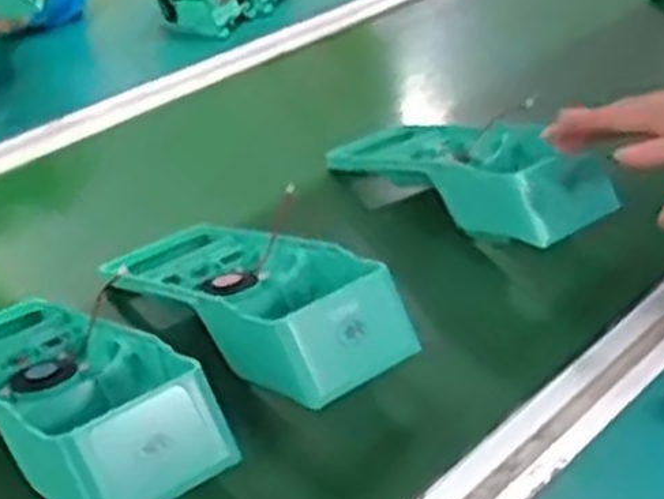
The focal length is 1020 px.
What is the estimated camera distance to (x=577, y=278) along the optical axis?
62.2cm

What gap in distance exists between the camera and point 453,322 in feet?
1.89

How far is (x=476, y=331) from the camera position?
1.871ft

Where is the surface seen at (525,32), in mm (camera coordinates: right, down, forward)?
(211, -237, 1184)

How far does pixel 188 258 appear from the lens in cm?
60.4

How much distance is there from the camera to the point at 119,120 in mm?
795

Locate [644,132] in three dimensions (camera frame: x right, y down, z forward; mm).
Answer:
(170, -62, 590)

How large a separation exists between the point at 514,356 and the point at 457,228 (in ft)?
0.39

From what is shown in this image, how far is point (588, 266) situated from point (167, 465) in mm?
310

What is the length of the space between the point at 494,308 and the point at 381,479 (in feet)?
0.50

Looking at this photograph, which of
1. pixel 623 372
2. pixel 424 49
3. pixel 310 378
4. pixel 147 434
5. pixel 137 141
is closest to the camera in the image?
pixel 147 434

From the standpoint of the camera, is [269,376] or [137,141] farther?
[137,141]

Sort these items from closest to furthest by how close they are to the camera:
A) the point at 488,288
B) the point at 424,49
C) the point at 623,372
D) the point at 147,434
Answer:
the point at 147,434 < the point at 623,372 < the point at 488,288 < the point at 424,49

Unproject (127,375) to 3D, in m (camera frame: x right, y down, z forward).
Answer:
(-0.099, 0.061, 0.487)

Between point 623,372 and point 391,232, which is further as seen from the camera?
point 391,232

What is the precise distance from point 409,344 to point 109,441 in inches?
6.52

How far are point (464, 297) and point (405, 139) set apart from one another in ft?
0.59

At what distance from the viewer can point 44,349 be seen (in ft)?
1.69

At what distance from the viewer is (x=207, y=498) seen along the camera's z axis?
45.3 centimetres

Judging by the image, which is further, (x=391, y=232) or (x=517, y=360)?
(x=391, y=232)

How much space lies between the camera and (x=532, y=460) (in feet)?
1.55

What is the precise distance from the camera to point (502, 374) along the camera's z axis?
0.55 meters

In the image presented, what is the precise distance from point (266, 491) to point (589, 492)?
14.3 centimetres
